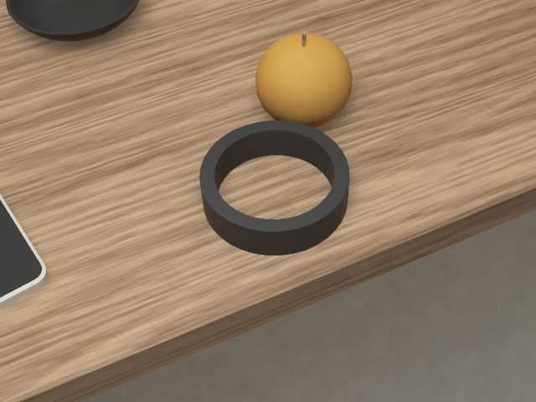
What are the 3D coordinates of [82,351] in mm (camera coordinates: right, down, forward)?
(-105, 85, 446)

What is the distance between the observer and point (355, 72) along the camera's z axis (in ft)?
1.948

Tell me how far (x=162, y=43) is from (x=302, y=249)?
0.231 m

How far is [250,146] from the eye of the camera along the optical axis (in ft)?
1.734

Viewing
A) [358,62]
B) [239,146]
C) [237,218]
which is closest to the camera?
[237,218]

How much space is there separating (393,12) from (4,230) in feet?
1.147

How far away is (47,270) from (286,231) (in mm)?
147

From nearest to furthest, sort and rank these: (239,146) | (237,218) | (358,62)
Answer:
(237,218) < (239,146) < (358,62)

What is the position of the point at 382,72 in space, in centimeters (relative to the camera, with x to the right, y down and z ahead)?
(8.6, -9.7, 59.3)

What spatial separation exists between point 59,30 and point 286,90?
222mm

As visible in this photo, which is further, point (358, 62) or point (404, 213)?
point (358, 62)

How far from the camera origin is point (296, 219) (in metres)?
0.472

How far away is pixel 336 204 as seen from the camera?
479 millimetres

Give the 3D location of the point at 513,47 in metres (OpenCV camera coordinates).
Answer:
(0.189, -0.118, 0.607)

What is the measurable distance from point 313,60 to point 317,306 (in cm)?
105.2

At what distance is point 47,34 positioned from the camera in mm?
596

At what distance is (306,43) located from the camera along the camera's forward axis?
1.710 feet

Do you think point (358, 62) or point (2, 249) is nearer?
point (2, 249)

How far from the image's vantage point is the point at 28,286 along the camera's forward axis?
1.532 ft

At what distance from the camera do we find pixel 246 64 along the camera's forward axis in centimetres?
60.3

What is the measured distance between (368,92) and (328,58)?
0.237 ft

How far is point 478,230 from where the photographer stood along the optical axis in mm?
524
